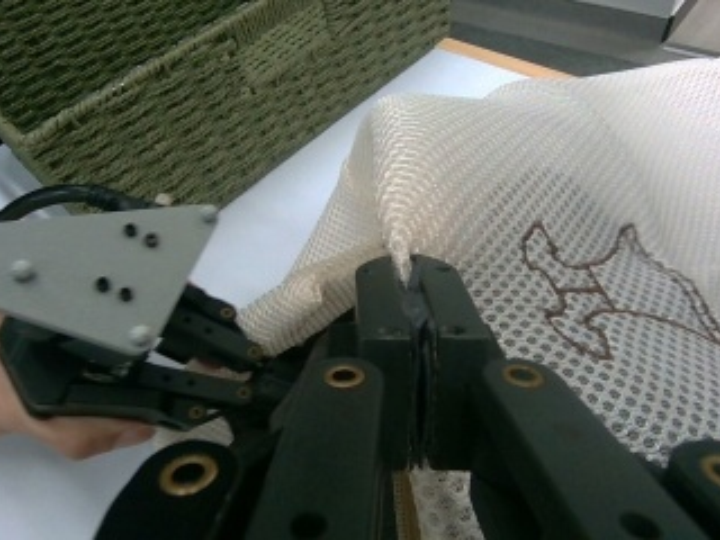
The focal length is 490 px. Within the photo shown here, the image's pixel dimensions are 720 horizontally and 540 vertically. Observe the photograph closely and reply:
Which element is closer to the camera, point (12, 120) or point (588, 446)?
point (588, 446)

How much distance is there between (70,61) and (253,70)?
0.847 feet

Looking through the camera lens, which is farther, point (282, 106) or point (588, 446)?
point (282, 106)

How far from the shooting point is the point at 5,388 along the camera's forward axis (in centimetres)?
20.2

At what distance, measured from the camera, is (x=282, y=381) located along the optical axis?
22.9 cm

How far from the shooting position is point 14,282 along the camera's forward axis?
13.7 centimetres

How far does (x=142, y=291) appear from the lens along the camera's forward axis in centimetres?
15.8

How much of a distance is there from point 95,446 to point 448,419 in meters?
0.183

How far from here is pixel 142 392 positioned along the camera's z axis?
0.199 meters

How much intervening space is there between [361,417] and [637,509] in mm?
31

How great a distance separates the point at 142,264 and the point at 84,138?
175mm

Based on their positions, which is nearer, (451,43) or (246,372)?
(246,372)

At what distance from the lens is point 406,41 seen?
436mm

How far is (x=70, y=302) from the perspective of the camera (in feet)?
0.474

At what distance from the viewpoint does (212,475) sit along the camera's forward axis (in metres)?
0.054

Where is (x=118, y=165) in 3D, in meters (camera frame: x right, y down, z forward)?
(-0.154, -0.067, 0.311)

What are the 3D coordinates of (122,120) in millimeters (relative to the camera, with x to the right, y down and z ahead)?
(-145, -92, 299)
